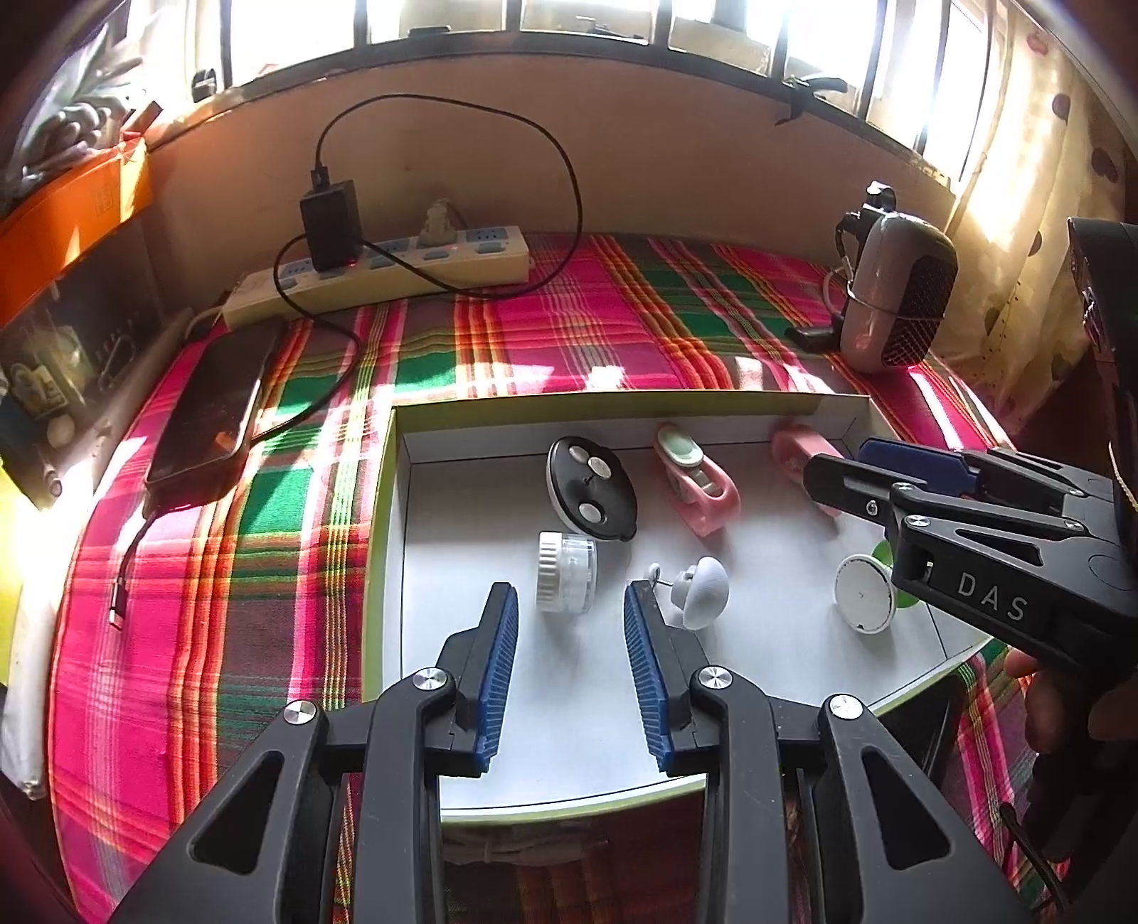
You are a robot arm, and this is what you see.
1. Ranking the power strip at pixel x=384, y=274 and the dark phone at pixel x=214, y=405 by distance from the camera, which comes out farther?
the power strip
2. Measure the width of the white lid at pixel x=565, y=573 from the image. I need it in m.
0.018 metres
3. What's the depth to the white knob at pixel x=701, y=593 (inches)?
5.4 inches
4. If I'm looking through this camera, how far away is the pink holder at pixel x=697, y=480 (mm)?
174 millimetres
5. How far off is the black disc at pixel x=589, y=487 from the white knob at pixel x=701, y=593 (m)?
0.057 metres
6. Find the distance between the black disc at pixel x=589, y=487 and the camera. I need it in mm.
165 millimetres
